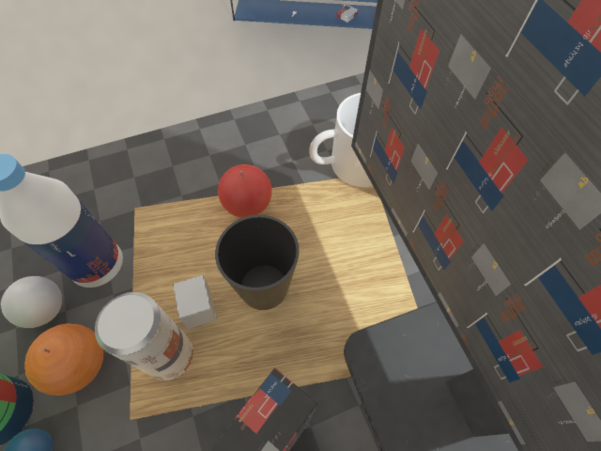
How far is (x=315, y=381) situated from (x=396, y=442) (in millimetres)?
99

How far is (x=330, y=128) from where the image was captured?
2.032 ft

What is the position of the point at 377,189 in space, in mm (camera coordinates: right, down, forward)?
(81, -38, 425)

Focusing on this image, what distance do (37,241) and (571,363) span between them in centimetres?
43.8

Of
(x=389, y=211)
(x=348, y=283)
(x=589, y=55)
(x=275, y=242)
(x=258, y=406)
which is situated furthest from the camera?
(x=348, y=283)

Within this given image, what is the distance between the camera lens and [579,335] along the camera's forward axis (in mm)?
216

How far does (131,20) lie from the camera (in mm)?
2115

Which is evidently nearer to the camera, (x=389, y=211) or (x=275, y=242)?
(x=389, y=211)

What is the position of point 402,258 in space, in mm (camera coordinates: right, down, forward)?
(130, 42, 511)

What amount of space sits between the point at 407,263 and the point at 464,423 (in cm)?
18.5

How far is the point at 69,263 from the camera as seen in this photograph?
428mm

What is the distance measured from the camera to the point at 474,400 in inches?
14.78

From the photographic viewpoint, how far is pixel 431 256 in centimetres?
35.1

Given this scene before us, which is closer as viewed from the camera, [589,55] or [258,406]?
[589,55]

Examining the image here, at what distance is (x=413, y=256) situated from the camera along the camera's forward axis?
1.272ft

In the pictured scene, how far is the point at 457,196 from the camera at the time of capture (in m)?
0.286

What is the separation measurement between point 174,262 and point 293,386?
0.941 ft
